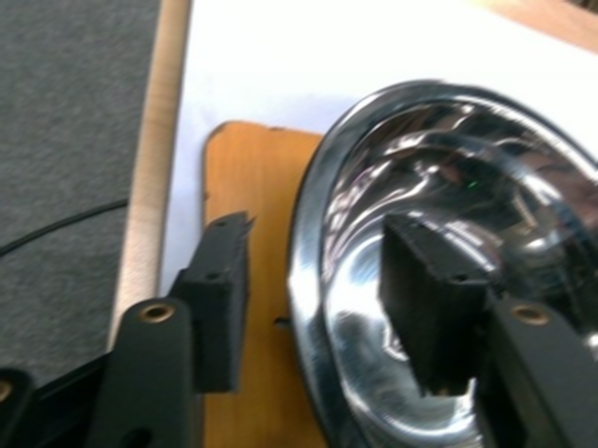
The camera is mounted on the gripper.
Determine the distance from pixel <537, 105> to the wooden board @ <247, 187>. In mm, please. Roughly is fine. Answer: 193 mm
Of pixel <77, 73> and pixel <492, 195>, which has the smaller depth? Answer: pixel <492, 195>
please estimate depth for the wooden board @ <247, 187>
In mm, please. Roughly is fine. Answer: 139 mm
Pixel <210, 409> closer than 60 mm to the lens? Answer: no
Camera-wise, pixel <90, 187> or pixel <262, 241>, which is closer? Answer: pixel <262, 241>
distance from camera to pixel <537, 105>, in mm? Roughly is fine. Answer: 239 mm
